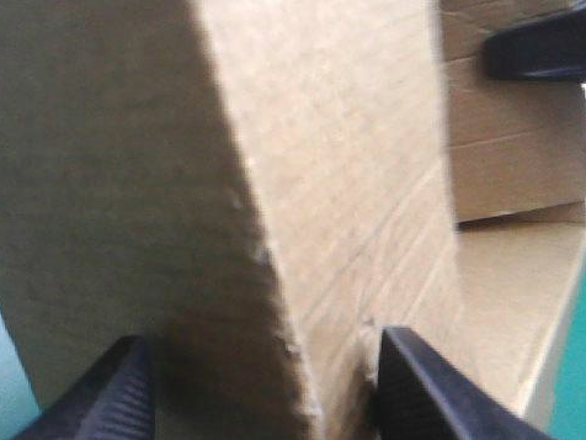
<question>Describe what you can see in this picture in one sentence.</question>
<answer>A close-up, blurry view shows brown cardboard panels filling most of the frame, with dark gripper fingertips at the bottom, a dark object at the upper right and a teal area at the right edge.</answer>
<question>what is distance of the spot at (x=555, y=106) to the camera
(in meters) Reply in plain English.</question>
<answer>Along the camera's viewing axis, the spot at (x=555, y=106) is 0.343 metres out.</answer>
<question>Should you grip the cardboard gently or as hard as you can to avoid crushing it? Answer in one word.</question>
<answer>Gently</answer>
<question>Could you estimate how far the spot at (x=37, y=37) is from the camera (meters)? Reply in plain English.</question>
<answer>From the viewpoint of this photo, the spot at (x=37, y=37) is 0.104 metres away.</answer>
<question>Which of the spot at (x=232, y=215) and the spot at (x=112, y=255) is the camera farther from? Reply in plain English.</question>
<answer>Of the spot at (x=232, y=215) and the spot at (x=112, y=255), the more distant from the viewpoint is the spot at (x=112, y=255).</answer>
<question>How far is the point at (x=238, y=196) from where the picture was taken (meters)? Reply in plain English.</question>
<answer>The distance from the camera to the point at (x=238, y=196) is 0.091 metres.</answer>
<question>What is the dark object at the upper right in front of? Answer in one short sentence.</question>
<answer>It is in front of a brown cardboard panel.</answer>
